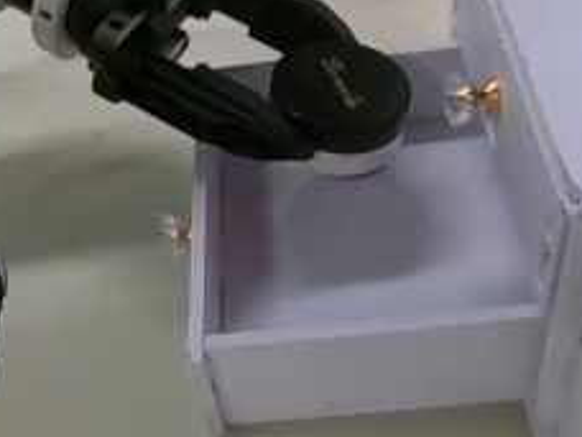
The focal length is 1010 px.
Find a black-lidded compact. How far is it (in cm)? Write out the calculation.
Location: (340, 90)
Edges: (310, 44), (387, 165)
Apparent size = √((387 − 310)² + (165 − 44)²) = 143 px
Physical size ≈ 5.4 cm
Depth = focal length × physical size / apparent size = 1010 × 5.4 / 143 = 38.1 cm
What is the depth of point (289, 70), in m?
0.375
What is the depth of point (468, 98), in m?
0.336
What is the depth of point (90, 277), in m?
0.416
